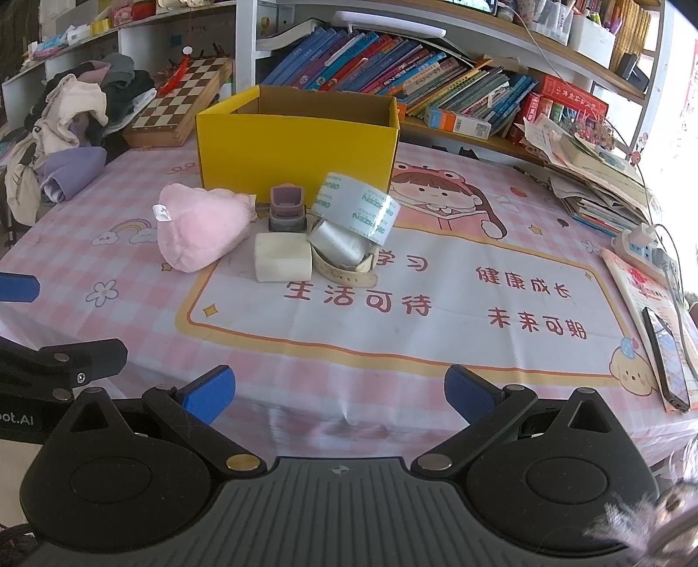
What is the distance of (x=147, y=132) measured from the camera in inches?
19.99

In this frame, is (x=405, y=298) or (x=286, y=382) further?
(x=405, y=298)

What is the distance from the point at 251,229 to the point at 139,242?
0.14 meters

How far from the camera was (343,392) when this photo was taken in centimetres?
22.9

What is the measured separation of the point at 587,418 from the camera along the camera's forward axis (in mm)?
64

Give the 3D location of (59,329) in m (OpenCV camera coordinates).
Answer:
(-0.272, 0.038, 0.231)

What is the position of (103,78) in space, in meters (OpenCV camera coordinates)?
(-0.525, -0.476, 0.469)

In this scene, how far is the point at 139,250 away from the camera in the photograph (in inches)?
12.56

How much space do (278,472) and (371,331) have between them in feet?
0.73

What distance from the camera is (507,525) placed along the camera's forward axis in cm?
3.5

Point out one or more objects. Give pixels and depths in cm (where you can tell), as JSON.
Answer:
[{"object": "clear tape roll", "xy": [356, 207]}, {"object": "desk", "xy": [436, 349], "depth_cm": 26.3}, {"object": "beige strap", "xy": [346, 275], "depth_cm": 29.8}, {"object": "small grey-purple cup", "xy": [287, 210], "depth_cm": 33.2}, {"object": "cream block", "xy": [282, 257], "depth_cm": 28.6}]

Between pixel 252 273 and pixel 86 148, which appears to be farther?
pixel 86 148

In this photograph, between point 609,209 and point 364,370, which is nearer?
point 364,370

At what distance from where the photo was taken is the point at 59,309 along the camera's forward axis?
247mm

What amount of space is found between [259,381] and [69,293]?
24.3 cm

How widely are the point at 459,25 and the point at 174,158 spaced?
2.212 feet

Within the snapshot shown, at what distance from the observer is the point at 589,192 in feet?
1.49

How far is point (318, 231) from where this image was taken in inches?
11.44
